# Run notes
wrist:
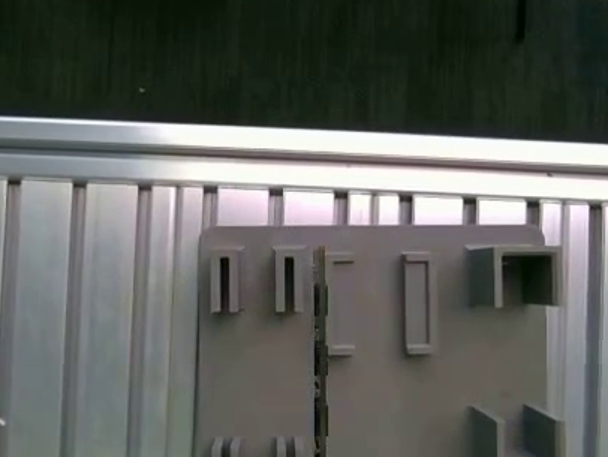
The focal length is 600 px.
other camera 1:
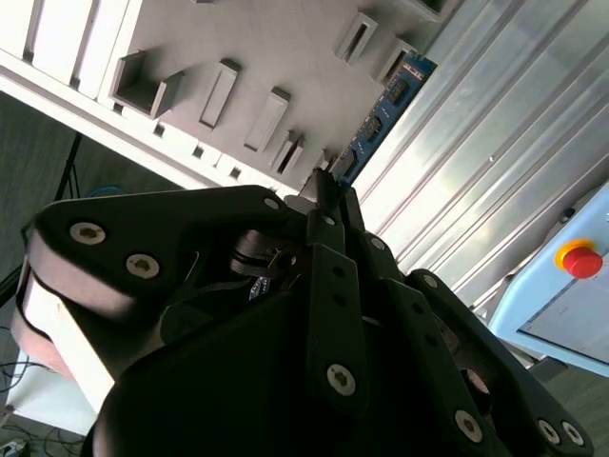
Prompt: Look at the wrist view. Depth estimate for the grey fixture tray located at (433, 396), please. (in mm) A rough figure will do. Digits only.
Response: 351

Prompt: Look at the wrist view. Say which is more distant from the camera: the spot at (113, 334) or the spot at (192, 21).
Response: spot at (192, 21)

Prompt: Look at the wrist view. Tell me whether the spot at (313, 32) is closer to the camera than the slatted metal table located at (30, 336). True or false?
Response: False

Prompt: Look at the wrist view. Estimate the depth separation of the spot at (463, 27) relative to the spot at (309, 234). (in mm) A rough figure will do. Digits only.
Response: 877

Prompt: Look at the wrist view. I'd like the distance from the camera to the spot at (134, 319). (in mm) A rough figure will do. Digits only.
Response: 349

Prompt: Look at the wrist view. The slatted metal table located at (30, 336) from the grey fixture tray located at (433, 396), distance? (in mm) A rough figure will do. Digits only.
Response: 243

